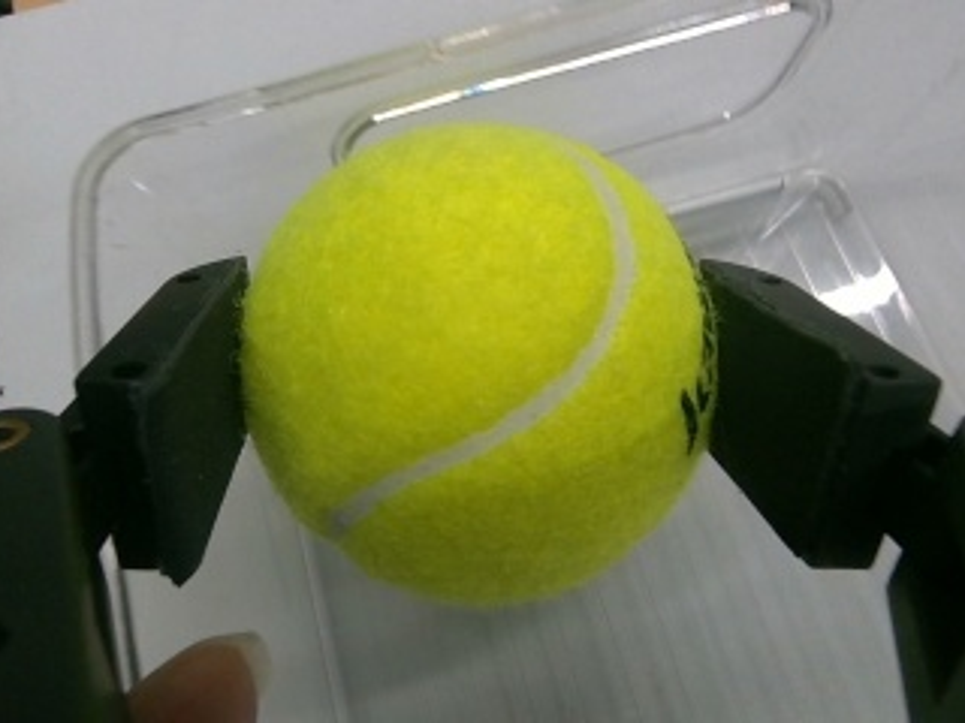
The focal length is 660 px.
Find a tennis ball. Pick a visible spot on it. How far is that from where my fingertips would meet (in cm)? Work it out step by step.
Where the fingertips would meet: at (457, 333), depth ~ 10.8 cm
Tennis ball: at (477, 350), depth ~ 7.8 cm
Forward = object depth - fingertip depth = 7.8 - 10.8 = -3.0 cm
Right of the fingertips ~ 0.1 cm
Down from the fingertips ~ 0.3 cm
Distance = sqrt(forward**2 + right**2 + down**2) = sqrt((-3.0)**2 + 0.1**2 + 0.3**2) = 3.0 cm
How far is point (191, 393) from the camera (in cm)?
8.4
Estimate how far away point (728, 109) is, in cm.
17.2
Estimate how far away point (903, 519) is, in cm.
7.7
